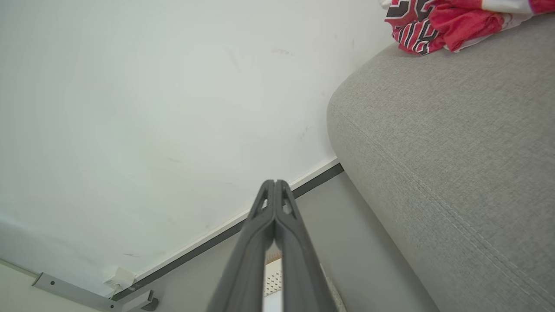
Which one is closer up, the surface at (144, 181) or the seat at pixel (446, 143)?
the seat at pixel (446, 143)
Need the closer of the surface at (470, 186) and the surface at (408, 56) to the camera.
the surface at (470, 186)
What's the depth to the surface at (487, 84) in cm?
20 centimetres
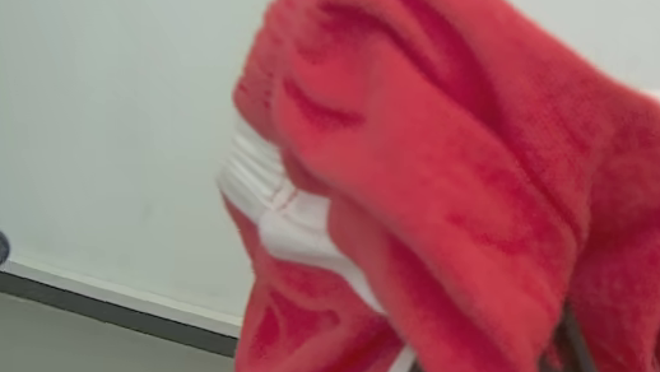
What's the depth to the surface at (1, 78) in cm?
89 centimetres
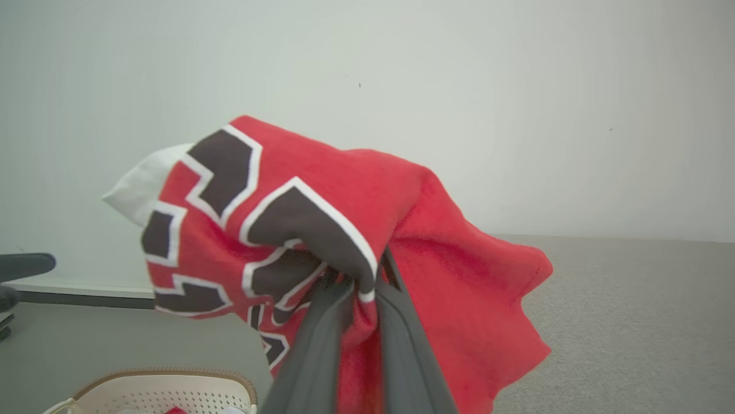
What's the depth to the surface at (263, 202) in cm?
8 centimetres
